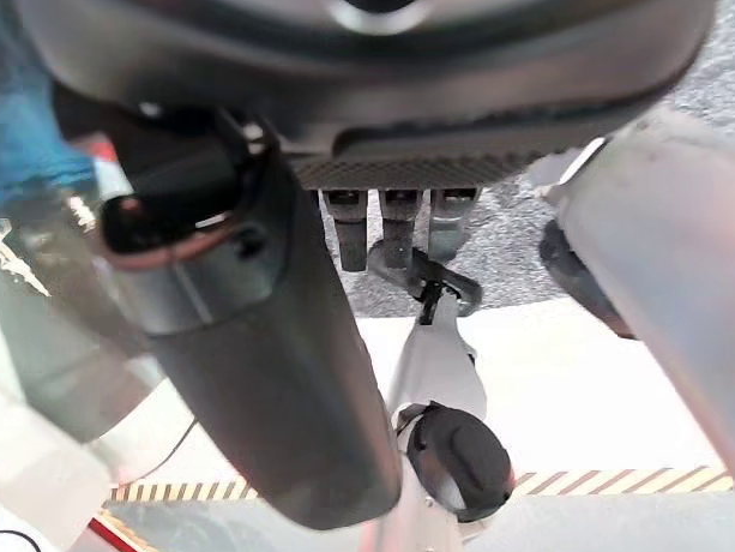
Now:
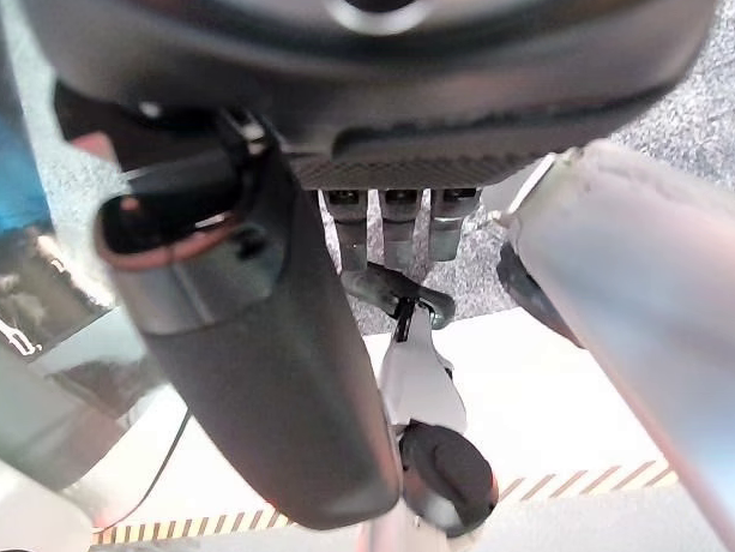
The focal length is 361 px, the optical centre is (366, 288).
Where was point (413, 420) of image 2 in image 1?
[433, 402]
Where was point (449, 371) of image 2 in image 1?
[471, 357]
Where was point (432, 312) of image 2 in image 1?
[459, 298]
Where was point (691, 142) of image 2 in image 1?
out of view
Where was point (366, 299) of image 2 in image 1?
[392, 280]
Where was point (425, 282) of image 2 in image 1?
[454, 267]
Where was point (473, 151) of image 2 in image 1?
on the gripper
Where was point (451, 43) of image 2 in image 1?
on the gripper
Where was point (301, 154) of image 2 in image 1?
on the gripper
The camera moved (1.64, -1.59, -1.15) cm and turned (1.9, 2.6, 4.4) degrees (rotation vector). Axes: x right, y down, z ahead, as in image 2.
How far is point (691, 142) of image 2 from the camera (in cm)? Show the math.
Same point in image 1: out of view, so can't triangulate
Estimated depth ≈ 52.8 cm
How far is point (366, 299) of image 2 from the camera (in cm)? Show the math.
Same point in image 1: (392, 280)
Lens distortion: small
Without the rotation = (392, 280) rotated by (-1.9, -2.6, -4.4) degrees = (375, 291)
Disparity in x = 375 - 366 = 9 px, too small to triangulate
Estimated depth ≈ 67.1 cm
